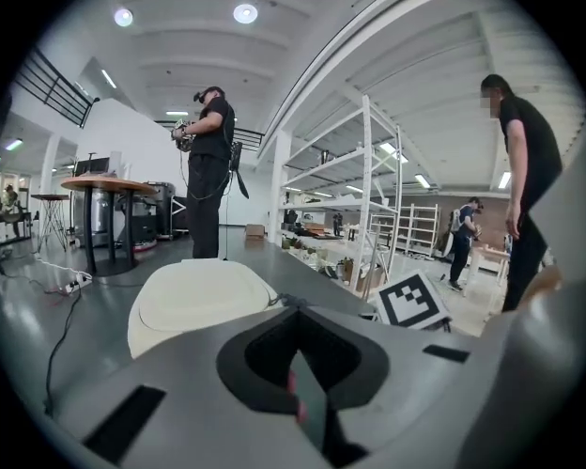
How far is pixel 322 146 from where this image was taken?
1.711m

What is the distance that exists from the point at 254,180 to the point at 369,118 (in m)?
5.351

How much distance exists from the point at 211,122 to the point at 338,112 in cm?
234.9

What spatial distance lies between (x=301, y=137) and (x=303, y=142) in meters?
0.128

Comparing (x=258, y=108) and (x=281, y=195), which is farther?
(x=258, y=108)

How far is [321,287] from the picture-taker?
3.682ft

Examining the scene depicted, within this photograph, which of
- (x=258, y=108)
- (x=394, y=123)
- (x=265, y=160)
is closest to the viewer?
(x=394, y=123)

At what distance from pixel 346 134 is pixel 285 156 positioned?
155.5 centimetres

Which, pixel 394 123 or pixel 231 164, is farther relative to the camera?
pixel 394 123

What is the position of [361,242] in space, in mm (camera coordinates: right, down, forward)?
(522, 57, 1021)

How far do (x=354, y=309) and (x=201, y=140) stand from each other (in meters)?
1.635

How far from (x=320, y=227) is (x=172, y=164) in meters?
3.463

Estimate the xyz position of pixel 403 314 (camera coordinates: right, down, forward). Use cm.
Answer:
(11.1, 8.1, 10.9)

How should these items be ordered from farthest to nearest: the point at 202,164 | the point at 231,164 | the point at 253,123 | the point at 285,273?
the point at 253,123, the point at 285,273, the point at 231,164, the point at 202,164

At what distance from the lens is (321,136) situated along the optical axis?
58.25 inches

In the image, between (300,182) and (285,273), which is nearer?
(285,273)

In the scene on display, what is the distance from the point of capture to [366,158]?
0.959m

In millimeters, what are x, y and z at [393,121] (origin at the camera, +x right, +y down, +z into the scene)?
(1846, -2112, 1882)

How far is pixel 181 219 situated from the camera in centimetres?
211.3

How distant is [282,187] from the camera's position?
262.7 cm

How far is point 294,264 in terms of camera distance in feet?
5.381

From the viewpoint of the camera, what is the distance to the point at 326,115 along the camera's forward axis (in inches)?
86.23

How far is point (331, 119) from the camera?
2.297 meters
